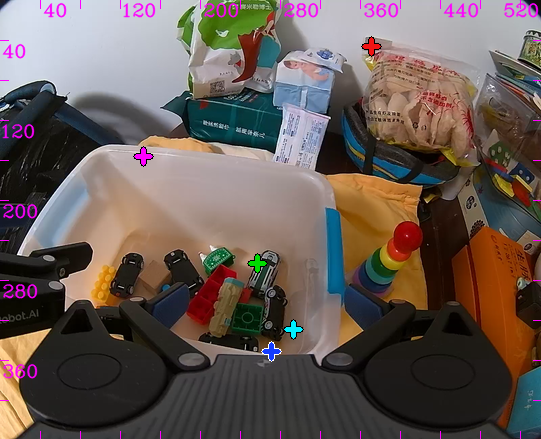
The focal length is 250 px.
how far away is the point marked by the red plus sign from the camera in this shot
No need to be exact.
401mm

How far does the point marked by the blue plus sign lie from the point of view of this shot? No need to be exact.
251mm

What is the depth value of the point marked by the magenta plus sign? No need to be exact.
237mm

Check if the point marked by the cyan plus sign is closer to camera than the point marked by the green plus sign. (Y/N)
Y

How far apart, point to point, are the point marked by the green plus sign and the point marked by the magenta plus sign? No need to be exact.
181mm

